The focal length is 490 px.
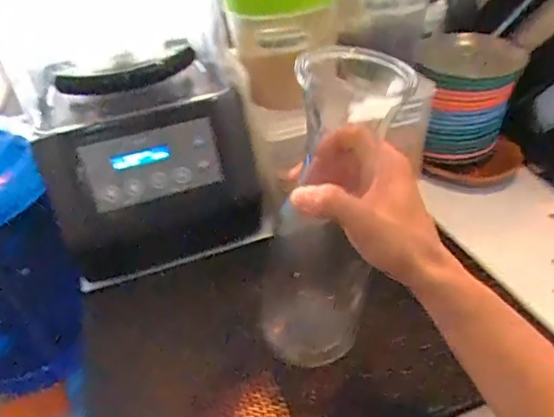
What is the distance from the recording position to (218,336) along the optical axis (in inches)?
25.62

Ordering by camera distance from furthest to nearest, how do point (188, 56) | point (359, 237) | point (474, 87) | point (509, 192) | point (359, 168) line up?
point (509, 192), point (474, 87), point (188, 56), point (359, 168), point (359, 237)

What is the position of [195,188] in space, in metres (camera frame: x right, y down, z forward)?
(-0.100, -0.025, 0.605)

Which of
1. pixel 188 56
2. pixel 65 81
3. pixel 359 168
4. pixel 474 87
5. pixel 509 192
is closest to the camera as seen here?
pixel 359 168

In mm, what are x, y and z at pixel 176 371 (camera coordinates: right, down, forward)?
(-139, 225, 679)

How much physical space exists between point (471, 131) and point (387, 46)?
225mm

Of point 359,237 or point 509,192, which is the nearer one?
point 359,237

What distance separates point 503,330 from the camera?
35.2 cm

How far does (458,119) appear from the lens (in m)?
0.68

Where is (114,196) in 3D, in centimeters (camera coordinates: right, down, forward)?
(-18.7, -1.4, 56.6)

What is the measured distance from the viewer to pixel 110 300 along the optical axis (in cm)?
64.1

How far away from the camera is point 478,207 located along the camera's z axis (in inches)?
28.52

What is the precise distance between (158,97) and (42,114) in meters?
0.14

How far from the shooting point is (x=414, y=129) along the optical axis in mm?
686

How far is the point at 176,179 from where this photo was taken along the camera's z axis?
1.933 feet

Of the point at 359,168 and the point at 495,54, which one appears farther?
the point at 495,54

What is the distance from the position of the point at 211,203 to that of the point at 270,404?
0.856ft

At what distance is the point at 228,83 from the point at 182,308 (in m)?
0.29

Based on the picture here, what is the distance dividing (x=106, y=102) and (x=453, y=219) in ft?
1.70

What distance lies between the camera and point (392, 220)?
13.61 inches

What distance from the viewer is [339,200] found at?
34.4 centimetres

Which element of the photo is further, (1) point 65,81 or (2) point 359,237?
(1) point 65,81

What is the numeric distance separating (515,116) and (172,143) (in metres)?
0.47
